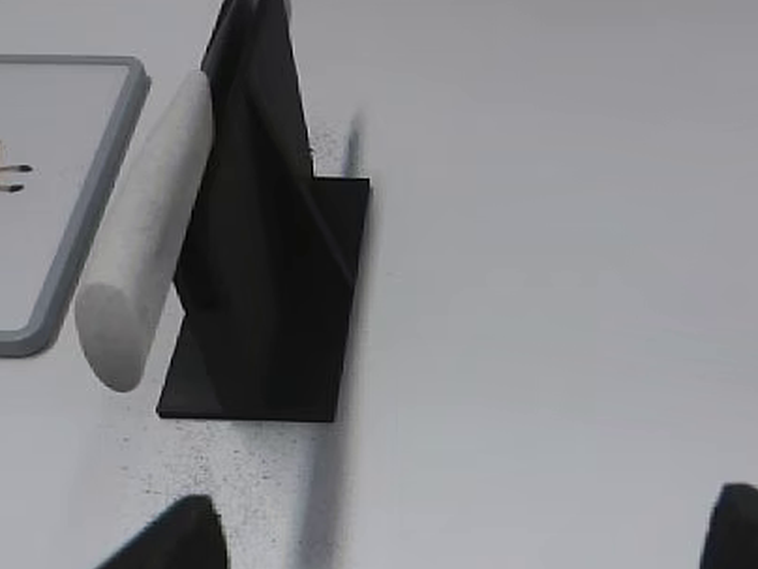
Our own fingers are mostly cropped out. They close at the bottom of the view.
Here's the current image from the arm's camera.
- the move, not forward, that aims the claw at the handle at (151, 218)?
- 90 mm to the left, then 2 mm up
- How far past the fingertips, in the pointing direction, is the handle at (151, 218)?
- 167 mm
